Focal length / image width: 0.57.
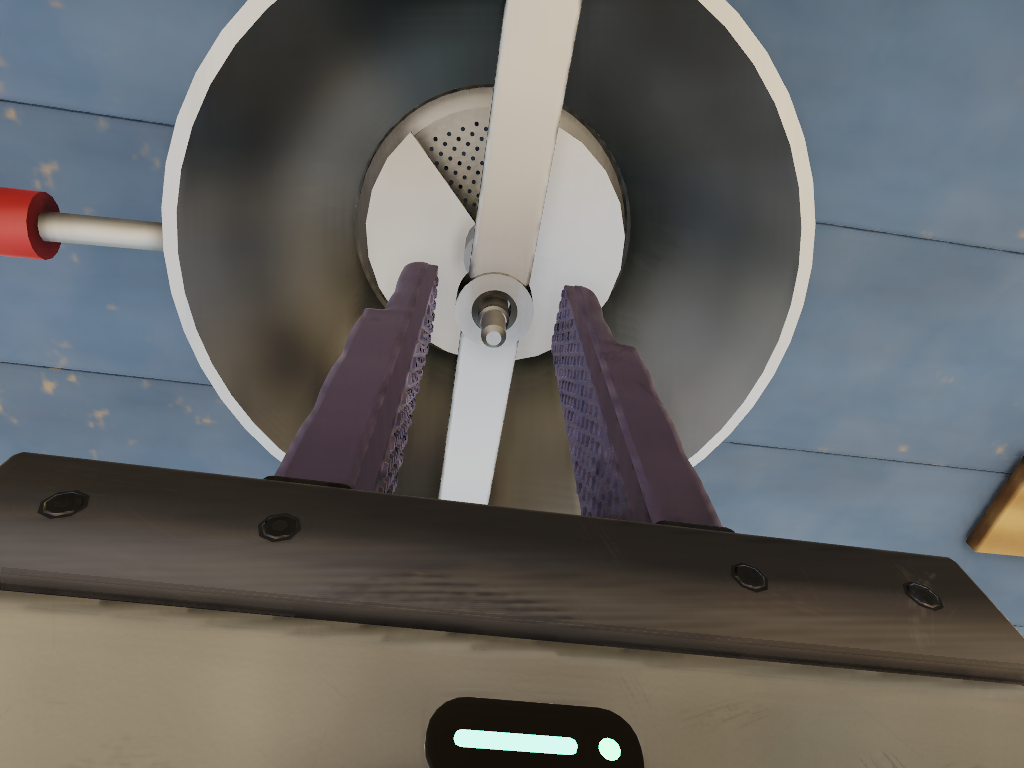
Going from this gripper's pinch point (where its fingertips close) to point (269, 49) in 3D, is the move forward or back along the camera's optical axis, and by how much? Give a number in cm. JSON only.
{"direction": "back", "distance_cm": 3.0}

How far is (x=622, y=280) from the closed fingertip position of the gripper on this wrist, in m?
0.101

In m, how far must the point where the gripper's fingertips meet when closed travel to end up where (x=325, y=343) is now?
0.094

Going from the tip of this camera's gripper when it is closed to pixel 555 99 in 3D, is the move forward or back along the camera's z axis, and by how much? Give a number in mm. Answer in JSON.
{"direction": "back", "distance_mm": 38}

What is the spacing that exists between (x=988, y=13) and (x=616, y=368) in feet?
0.989

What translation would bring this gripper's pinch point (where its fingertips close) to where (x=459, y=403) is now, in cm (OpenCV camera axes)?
(-1.4, 3.4, 0.9)

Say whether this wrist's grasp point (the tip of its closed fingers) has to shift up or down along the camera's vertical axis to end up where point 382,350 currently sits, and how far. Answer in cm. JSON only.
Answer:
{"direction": "down", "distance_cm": 1.9}

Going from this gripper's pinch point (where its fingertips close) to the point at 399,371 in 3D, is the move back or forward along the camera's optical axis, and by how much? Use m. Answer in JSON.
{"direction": "back", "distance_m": 0.075}

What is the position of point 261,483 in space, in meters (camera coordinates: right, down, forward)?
(-0.032, 0.013, 0.077)

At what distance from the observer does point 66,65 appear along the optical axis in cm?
28.6

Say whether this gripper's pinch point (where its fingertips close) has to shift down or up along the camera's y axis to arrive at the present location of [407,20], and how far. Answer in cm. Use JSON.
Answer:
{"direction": "up", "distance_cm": 9.1}

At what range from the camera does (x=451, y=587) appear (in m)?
0.067

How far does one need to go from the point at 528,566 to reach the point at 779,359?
0.597 feet

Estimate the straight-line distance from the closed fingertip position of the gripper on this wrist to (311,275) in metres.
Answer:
0.095

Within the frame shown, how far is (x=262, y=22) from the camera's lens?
16.7 cm

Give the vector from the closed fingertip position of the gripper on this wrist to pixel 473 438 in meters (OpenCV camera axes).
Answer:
(-0.009, 0.047, 0.016)

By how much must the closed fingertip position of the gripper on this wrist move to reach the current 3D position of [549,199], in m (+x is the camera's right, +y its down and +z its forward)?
(0.020, -0.048, 0.036)

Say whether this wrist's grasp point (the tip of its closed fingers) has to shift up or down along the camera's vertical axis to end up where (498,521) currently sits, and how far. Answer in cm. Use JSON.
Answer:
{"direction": "down", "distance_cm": 4.4}

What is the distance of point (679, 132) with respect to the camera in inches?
8.63

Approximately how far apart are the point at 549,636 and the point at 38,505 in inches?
2.34
